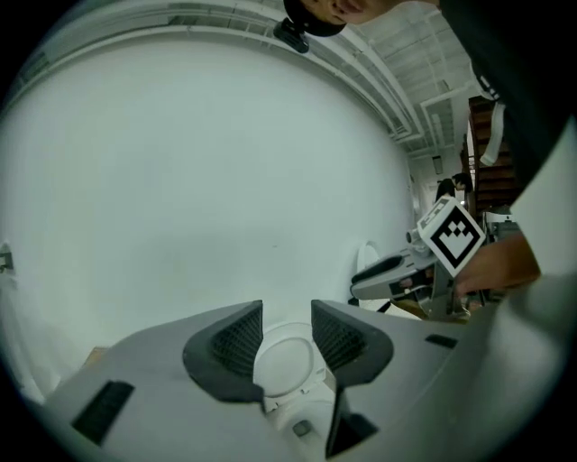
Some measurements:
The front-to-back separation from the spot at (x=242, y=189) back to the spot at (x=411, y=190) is 1462 millimetres.
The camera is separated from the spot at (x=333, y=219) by 830 millimetres.
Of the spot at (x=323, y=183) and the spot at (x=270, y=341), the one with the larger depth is the spot at (x=323, y=183).
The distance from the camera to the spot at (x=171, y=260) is 414 millimetres.
